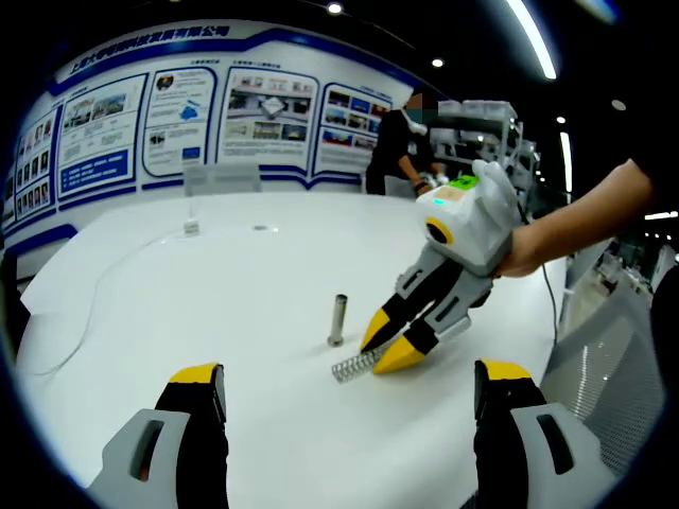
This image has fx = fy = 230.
Measured from the camera, the spot at pixel (427, 83) is 96.4 in away.
A string stretched from the spot at pixel (427, 83) to the spot at pixel (392, 381) would measure 148.1 in.
The z-distance from the camera to the spot at pixel (275, 231) is 20.3 in.
